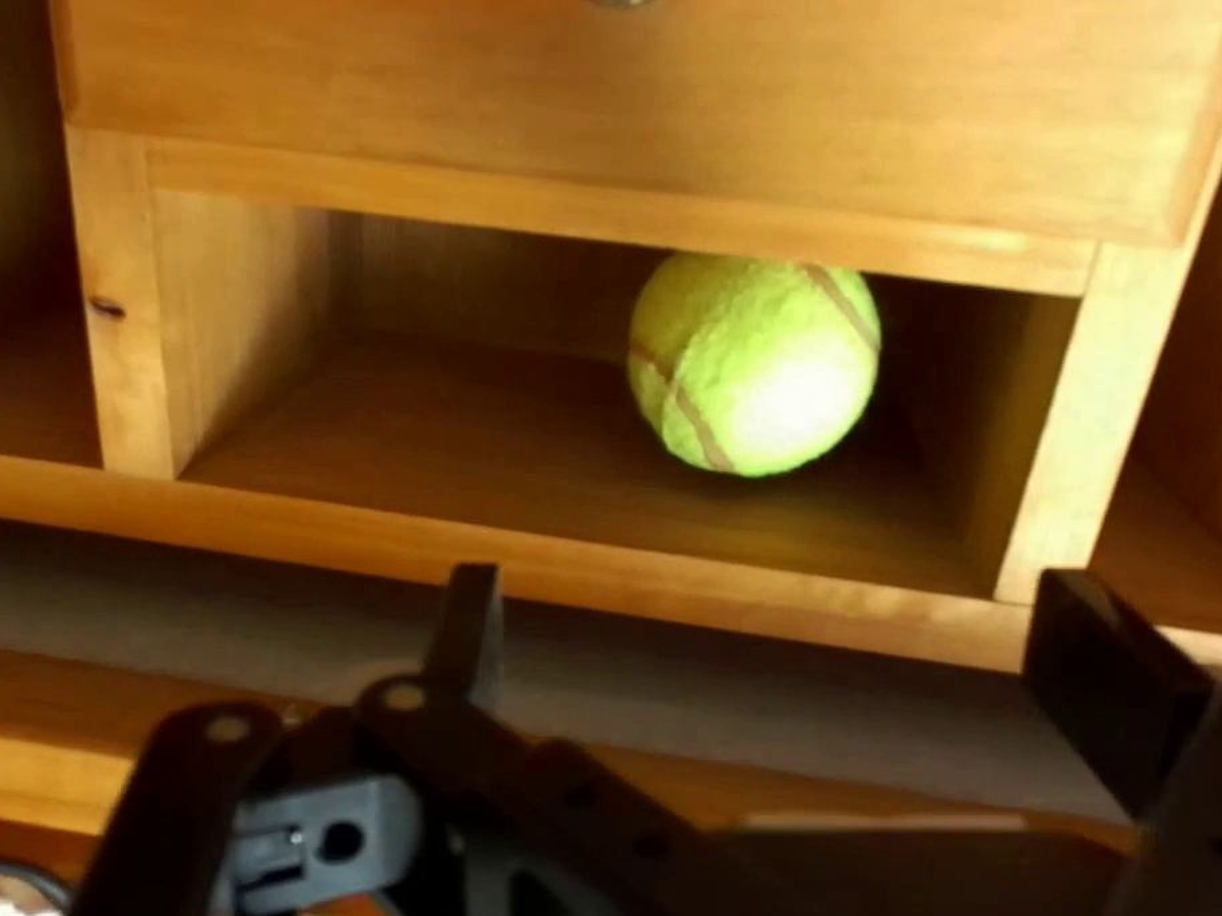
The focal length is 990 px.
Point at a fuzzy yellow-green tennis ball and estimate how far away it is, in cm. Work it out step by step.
Pixel: (756, 329)
Edge pixels: (627, 357), (875, 377)
Span in the image = sqrt((875 - 627)^2 + (377 - 357)^2) = 249 px
True span ≈ 6.2 cm
Distance = focal length * true span / span in the image = 990 * 6.2 / 249 = 24.7 cm
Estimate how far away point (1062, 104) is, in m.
0.175
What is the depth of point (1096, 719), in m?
0.139
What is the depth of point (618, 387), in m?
0.340
